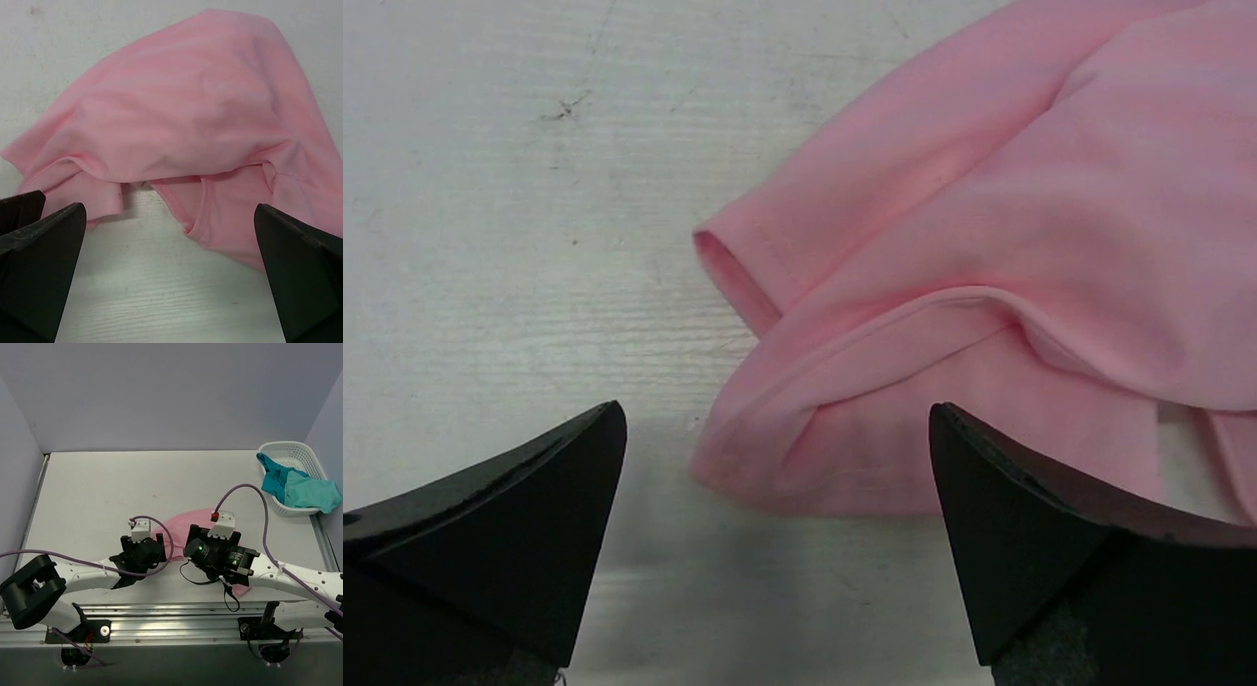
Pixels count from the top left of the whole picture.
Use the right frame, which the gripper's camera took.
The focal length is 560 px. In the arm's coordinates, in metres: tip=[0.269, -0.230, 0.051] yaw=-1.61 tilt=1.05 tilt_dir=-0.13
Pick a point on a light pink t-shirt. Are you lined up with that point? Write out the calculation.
Light pink t-shirt: pixel (1030, 214)
Where the gripper would land, going straight down: (769, 416)
Offset right in the picture ≈ 0.073 m
Offset up in the picture ≈ 0.059 m
Picture right, in the arm's axes = (cos(yaw), sin(yaw)) = (cos(-1.61), sin(-1.61)) = (-0.039, -0.999)
Picture up, in the arm's axes = (-sin(yaw), cos(yaw)) = (0.999, -0.039)
Move = offset right × picture right + offset up × picture up = 0.073 × (-0.039, -0.999) + 0.059 × (0.999, -0.039) = (0.056, -0.075) m
Goal = tip + move = (0.269, -0.230) + (0.056, -0.075) = (0.325, -0.305) m
Distance to move = √(0.056² + (-0.075)²) = 0.094 m
Lined up (within 0.02 m)? 0.094 ≥ 0.02, so no
